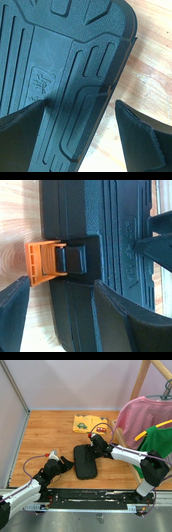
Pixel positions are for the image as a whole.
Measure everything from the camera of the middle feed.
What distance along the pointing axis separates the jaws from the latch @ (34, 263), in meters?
0.012m
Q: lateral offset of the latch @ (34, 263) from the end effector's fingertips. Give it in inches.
Left by 0.9in
